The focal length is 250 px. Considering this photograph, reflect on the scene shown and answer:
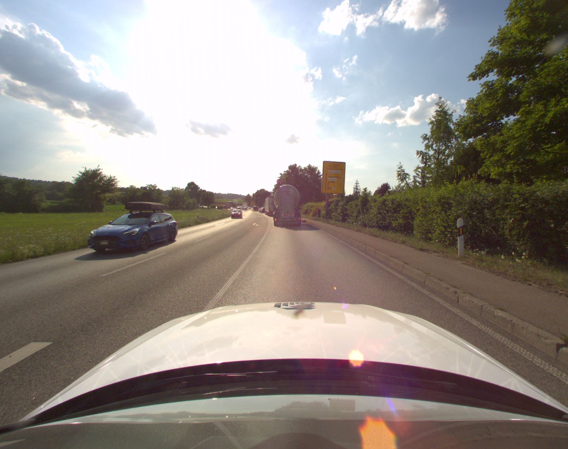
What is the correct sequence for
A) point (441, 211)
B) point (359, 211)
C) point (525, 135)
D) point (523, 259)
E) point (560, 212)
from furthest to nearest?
1. point (359, 211)
2. point (441, 211)
3. point (525, 135)
4. point (523, 259)
5. point (560, 212)

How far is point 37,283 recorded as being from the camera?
18.4 ft

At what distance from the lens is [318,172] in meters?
61.9

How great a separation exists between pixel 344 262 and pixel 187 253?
5437mm

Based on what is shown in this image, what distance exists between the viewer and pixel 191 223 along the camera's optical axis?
24065 millimetres

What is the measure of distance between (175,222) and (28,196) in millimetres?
44641

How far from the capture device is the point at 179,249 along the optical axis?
9943 mm

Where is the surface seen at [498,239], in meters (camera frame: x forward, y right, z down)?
(6.55, 5.77, 0.39)

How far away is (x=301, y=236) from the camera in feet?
45.9

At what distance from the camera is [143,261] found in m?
7.70

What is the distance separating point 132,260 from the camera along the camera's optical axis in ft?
25.6

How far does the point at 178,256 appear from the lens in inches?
336

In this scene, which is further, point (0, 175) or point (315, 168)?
point (315, 168)

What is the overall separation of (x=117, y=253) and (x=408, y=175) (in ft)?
57.7

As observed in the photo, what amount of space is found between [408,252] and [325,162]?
2051 cm

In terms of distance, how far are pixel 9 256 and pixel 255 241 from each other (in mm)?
8426

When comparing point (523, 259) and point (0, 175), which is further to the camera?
point (0, 175)

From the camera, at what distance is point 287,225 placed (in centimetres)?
2374

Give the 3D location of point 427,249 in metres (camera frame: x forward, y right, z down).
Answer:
(7.99, 4.66, 0.78)

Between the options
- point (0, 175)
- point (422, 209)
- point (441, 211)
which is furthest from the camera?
point (0, 175)

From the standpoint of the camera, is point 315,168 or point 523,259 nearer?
point 523,259

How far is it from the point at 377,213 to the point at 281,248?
781 cm

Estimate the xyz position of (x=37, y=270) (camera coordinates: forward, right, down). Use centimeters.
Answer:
(676, -642, 117)
